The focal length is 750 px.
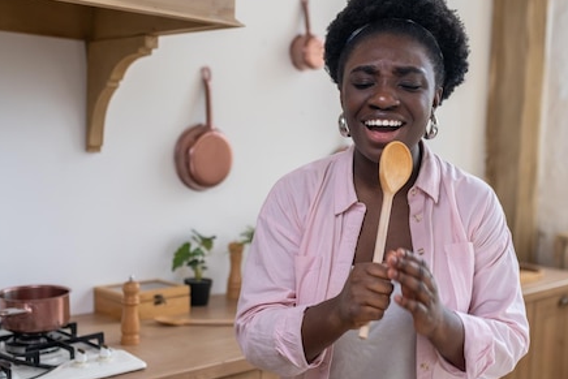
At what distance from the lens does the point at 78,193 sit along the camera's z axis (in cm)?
204

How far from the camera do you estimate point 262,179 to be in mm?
2485

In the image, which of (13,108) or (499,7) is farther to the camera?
(499,7)

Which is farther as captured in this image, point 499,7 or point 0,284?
point 499,7

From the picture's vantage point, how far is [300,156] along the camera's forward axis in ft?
8.52

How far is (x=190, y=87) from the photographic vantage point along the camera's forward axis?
2260mm

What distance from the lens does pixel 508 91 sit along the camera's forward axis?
10.6ft

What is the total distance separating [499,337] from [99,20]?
132 cm

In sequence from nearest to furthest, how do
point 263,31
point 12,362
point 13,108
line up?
1. point 12,362
2. point 13,108
3. point 263,31

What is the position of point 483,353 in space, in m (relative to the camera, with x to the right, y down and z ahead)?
(0.30, 0.25, 1.12)

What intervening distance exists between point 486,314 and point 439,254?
0.12 meters

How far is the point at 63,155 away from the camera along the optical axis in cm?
201

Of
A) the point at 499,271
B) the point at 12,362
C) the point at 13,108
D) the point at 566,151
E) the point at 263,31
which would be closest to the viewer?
the point at 499,271

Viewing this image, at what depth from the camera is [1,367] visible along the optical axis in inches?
58.3

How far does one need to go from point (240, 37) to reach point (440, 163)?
1212mm

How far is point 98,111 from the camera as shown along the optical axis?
79.1 inches

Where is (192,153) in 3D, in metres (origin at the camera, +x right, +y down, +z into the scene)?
(-0.27, -0.11, 2.22)

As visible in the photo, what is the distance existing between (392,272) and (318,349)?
19 cm

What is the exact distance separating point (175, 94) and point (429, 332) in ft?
4.44

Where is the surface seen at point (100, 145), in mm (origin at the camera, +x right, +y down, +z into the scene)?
(-498, -120, 2057)

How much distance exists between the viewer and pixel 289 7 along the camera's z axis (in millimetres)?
2499

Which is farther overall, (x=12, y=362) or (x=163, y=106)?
(x=163, y=106)

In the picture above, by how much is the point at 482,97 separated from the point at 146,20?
6.27 feet
